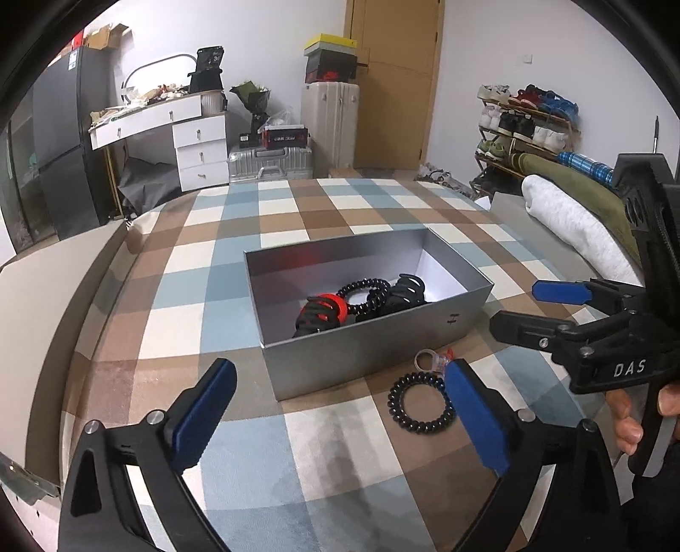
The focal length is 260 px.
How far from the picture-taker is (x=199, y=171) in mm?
1356

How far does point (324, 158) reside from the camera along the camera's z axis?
151.3 cm

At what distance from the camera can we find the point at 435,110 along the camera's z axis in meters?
1.869

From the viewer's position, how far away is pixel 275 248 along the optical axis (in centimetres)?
19.8

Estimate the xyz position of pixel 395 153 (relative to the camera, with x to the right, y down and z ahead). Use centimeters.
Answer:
(50.5, -124.7, 212.5)

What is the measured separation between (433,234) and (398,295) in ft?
0.308

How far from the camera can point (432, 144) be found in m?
2.057

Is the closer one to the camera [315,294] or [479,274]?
[479,274]

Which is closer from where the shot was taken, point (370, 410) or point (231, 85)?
point (370, 410)

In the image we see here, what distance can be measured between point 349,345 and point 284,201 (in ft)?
1.158

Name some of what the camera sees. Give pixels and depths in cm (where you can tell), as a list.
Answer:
- grey box (366, 353): 16.6 cm
- checked cloth (298, 204): 42.4 cm
- black coil tie (366, 291)

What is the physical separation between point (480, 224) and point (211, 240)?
1.531 feet

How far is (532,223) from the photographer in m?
0.392

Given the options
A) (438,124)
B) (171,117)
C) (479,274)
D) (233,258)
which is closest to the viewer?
(479,274)

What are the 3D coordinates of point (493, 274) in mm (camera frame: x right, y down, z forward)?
(208, -21, 312)

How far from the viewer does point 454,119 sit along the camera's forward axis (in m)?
1.715

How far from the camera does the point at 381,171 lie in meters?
2.107

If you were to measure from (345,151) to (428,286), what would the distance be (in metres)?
1.554
